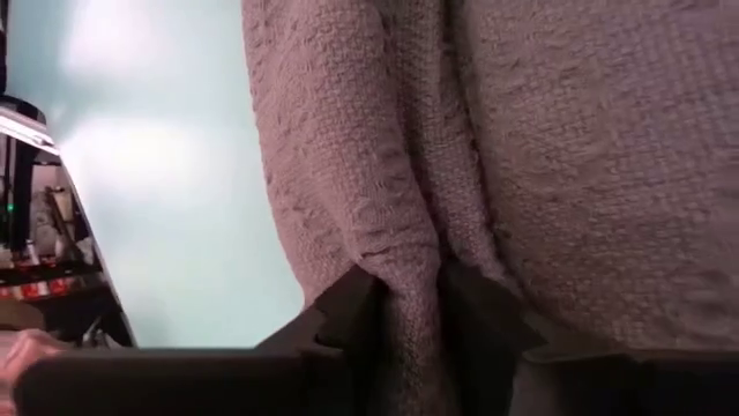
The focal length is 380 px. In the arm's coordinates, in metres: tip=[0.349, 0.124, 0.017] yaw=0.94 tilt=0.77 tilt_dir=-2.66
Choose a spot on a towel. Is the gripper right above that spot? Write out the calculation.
Towel: at (410, 260)
Spot straight below the gripper: (436, 264)
Offset right in the image ≈ 0.011 m (measured in the arm's xy plane; from this camera angle, the point appears left of the landing spot)
Offset up in the image ≈ 0.007 m
Image right, in the arm's axes = (cos(yaw), sin(yaw)) = (cos(0.94), sin(0.94)) = (0.590, 0.808)
Image up, in the arm's axes = (-sin(yaw), cos(yaw)) = (-0.808, 0.590)
Move = offset right * image right + offset up * image up = 0.011 * (0.590, 0.808) + 0.007 * (-0.808, 0.590) = (0.001, 0.013) m
Goal = tip + move = (0.349, 0.124) + (0.001, 0.013) = (0.350, 0.137) m
Length of the move = sqrt(0.001^2 + 0.013^2) = 0.013 m
Lined up (within 0.02 m)? 0.013 < 0.02, so yes
